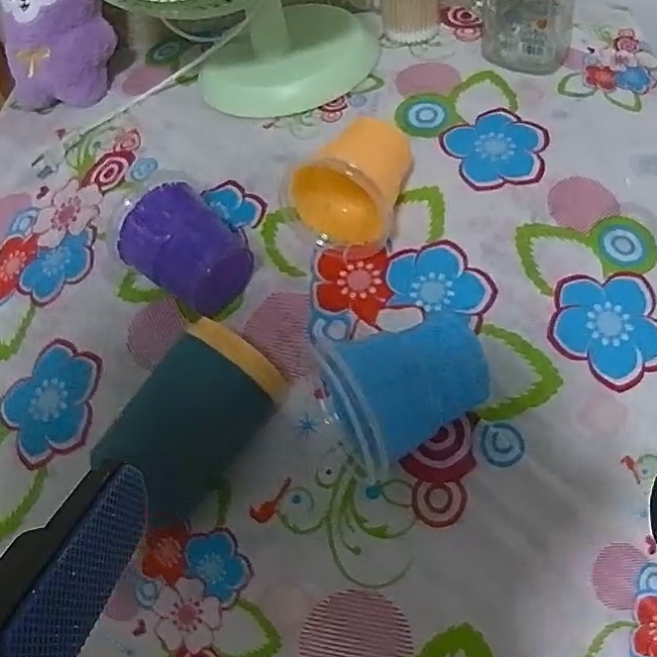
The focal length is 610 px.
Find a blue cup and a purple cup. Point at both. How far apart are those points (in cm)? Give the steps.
Blue cup: at (407, 387), depth ≈ 28.7 cm
Purple cup: at (184, 248), depth ≈ 35.7 cm
Offset across the image ≈ 15.3 cm
Depth offset = 35.7 - 28.7 = 7.0 cm
Total distance = sqrt(offset across the image^2 + depth offset^2) = sqrt(15.3^2 + 7.0^2) = 16.8 cm
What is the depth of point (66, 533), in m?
0.08
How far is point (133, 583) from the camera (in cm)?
29.2
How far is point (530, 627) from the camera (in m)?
0.27
